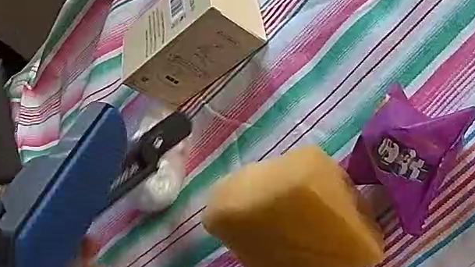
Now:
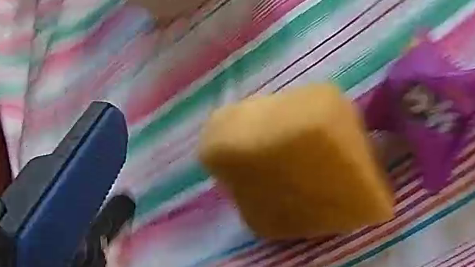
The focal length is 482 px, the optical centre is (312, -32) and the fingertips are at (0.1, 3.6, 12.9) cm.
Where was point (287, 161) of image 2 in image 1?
[280, 219]
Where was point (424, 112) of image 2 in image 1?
[396, 162]
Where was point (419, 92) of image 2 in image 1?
[388, 144]
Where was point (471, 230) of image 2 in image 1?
[456, 266]
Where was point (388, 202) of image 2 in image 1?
[379, 248]
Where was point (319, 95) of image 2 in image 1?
[302, 157]
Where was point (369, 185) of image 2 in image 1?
[358, 234]
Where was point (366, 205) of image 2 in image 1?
[360, 252]
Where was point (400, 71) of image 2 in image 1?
[373, 127]
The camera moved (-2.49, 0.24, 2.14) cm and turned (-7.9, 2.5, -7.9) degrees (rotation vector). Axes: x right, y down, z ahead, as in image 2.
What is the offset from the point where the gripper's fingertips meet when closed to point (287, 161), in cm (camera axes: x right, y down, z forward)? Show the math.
In image 1: (280, 219)
Lens distortion: too large to triangulate
Depth ≈ 16.6 cm
Right of the camera ≈ -0.9 cm
Down from the camera ≈ 7.0 cm
Offset = (right, down, depth) - fingertips = (-0.9, 7.0, 16.6) - (0.1, 3.6, 12.9) = (-1.0, 3.4, 3.7) cm
Between the fingers? no
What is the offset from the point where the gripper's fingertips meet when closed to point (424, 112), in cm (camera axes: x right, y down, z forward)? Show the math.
In image 1: (396, 162)
Lens distortion: large, but it has little effect on this depth
With the camera's turn undone = (396, 162) rotated by (7.9, -2.5, 7.9) degrees = (350, 95)
Shift in x = 350 - 424 = -74 px
Pixels from centre = 350 - 312 = 38 px
Depth = (focal length · move right - pixels from centre · move ahead) / shift = (482 · (-2.49) - 38 · 2.14) / (-74) = (-1200.18 - 81.32) / (-74) = -1281.5 / (-74) = 17.3 cm
Right of the camera ≈ 4.3 cm
Down from the camera ≈ 5.4 cm
Offset = (right, down, depth) - fingertips = (4.3, 5.4, 17.3) - (0.1, 3.6, 12.9) = (4.2, 1.8, 4.4) cm
Between the fingers? no
